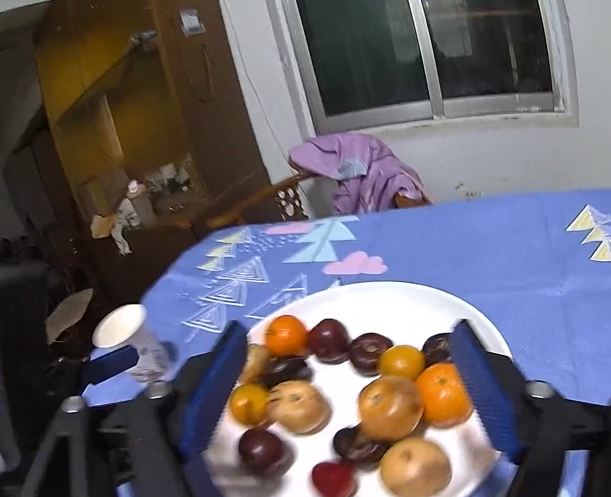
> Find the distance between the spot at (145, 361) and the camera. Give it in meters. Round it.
Estimated at 0.32 meters.
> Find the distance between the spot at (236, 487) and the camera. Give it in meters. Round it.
Estimated at 0.18 meters.
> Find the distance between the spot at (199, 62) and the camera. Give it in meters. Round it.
Estimated at 1.07 meters.
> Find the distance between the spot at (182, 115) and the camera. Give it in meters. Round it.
Estimated at 1.03 meters.
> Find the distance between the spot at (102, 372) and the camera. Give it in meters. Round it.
Estimated at 0.20 meters.
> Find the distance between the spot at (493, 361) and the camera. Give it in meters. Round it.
Estimated at 0.08 meters.
